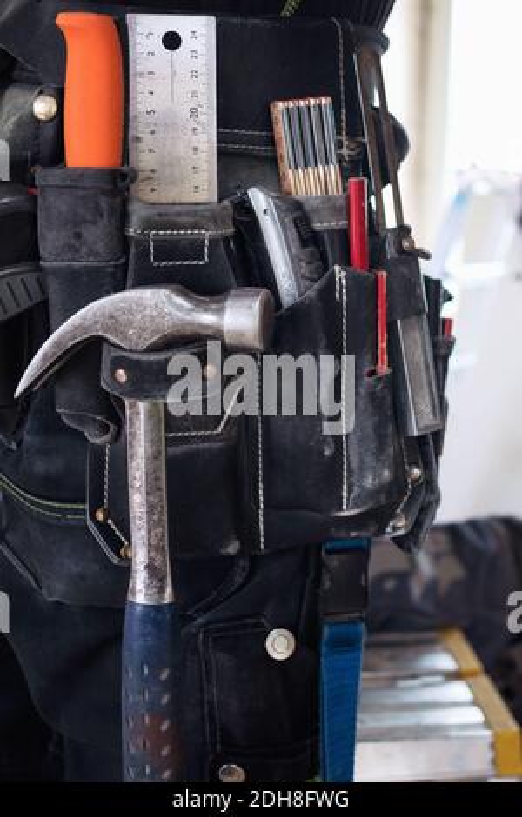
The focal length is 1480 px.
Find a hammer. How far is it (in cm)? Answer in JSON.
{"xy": [148, 498], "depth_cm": 75.2}
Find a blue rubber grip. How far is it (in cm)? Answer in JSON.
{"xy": [152, 694], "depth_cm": 75.2}
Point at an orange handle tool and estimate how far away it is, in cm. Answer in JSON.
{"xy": [93, 91], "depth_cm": 76.2}
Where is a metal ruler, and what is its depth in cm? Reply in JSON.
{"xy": [173, 106], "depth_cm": 79.3}
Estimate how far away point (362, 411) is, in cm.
79.7
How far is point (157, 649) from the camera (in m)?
0.75
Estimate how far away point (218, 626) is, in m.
0.83
